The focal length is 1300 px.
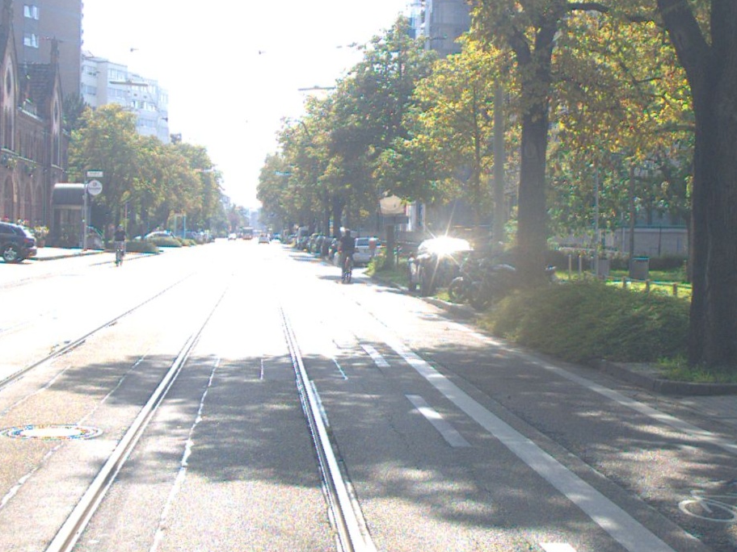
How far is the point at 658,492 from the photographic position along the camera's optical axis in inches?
320

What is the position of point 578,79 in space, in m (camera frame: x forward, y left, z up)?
(23.69, -3.82, 3.41)

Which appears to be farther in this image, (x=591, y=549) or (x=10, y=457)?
(x=10, y=457)

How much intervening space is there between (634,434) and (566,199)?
45.8 meters

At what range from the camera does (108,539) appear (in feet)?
21.8

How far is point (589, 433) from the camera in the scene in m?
10.7

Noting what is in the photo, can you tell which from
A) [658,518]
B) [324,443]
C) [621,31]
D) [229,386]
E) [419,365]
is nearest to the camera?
[658,518]

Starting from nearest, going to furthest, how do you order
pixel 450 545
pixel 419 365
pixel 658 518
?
pixel 450 545, pixel 658 518, pixel 419 365

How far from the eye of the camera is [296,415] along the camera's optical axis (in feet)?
37.5

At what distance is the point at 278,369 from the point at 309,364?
0.77 metres

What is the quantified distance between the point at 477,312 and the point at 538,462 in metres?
18.3

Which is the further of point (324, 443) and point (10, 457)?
point (324, 443)

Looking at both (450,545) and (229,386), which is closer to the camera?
(450,545)

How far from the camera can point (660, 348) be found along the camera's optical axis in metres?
17.0

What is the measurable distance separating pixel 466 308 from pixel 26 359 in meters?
14.5

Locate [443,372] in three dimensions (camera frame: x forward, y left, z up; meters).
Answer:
(15.46, -0.88, -1.09)

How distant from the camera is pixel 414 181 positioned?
4316 cm

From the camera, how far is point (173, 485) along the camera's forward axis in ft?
26.7

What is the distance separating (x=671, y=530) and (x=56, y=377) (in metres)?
8.53

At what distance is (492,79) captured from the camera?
28600 millimetres

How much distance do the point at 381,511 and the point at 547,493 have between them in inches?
47.8

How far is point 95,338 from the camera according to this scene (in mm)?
19646

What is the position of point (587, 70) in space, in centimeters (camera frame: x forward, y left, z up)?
(2470, -417, 372)
